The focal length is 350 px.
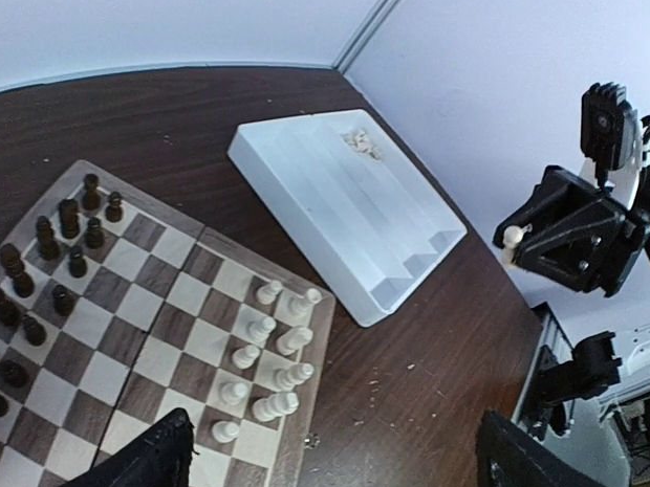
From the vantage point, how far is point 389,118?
0.751 metres

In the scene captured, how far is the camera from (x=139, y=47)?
15.96 inches

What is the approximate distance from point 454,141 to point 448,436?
21.70 inches

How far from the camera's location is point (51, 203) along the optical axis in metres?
0.235

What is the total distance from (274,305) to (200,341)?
0.249 feet

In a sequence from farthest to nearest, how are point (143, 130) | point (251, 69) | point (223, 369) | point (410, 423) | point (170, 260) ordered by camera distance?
1. point (251, 69)
2. point (143, 130)
3. point (410, 423)
4. point (170, 260)
5. point (223, 369)

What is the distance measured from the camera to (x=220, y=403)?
0.232 metres

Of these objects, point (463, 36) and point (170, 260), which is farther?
point (463, 36)

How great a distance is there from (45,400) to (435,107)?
0.758 metres

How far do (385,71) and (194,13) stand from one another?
0.445 metres

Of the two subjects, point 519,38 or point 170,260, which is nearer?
point 170,260

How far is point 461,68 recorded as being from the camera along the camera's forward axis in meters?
0.607

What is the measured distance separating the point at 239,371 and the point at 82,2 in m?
0.449

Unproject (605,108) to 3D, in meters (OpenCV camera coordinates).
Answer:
(0.172, -0.085, 0.159)

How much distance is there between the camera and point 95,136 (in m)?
0.320

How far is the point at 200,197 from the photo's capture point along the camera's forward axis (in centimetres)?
35.4

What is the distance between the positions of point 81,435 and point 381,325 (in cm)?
31.4

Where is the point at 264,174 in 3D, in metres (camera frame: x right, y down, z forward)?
(-0.066, -0.076, 0.378)

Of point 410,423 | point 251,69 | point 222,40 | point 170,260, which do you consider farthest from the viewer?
point 251,69

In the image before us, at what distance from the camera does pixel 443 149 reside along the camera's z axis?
0.690 metres

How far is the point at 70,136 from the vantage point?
30.1 cm

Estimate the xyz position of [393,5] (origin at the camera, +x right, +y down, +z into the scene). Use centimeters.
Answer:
(14.6, -51.8, 63.9)
